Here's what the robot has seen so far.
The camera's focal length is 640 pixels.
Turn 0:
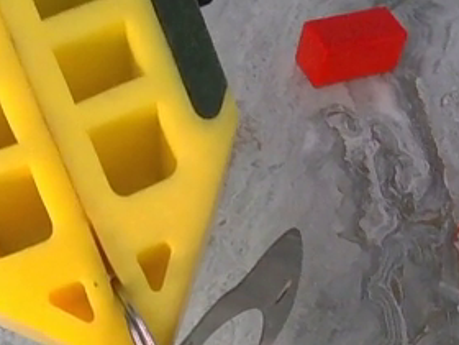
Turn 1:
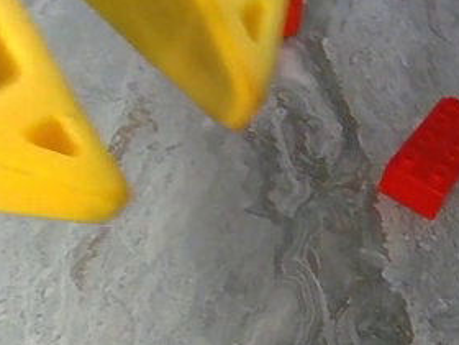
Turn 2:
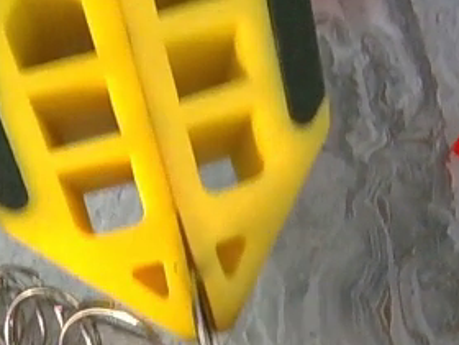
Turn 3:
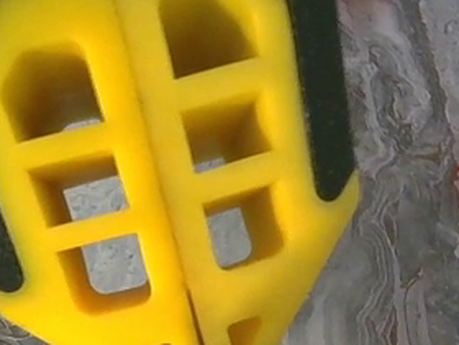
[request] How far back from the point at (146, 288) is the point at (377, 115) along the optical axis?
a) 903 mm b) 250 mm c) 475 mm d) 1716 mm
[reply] b) 250 mm
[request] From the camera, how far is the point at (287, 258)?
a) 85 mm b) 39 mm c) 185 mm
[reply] a) 85 mm
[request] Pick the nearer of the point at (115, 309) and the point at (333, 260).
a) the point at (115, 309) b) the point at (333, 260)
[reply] a) the point at (115, 309)
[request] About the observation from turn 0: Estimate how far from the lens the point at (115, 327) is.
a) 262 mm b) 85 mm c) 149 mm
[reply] b) 85 mm
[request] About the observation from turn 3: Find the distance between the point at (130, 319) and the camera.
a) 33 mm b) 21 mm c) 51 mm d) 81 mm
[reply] d) 81 mm
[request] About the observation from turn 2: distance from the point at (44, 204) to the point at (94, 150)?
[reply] 10 mm.
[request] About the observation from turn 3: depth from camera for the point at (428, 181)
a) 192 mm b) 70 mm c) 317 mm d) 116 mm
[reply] c) 317 mm
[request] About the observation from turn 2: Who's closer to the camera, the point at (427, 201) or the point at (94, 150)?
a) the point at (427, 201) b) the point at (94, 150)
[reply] b) the point at (94, 150)
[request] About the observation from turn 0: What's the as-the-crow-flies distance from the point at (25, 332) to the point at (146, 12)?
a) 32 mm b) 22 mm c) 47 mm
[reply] c) 47 mm
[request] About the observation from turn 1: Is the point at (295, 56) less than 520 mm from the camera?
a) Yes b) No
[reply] a) Yes
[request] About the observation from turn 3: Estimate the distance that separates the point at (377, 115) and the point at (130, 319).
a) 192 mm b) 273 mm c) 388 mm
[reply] b) 273 mm
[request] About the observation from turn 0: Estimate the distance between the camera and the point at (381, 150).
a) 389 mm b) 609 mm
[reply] a) 389 mm
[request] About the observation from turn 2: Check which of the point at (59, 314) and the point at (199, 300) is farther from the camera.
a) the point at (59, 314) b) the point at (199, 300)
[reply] a) the point at (59, 314)
